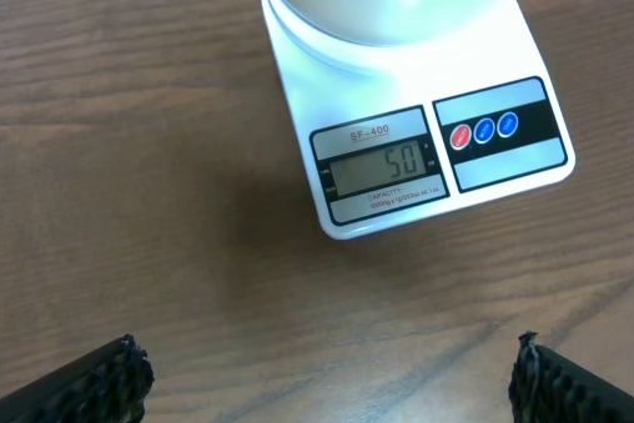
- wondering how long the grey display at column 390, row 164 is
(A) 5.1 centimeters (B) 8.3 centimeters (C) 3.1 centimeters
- A
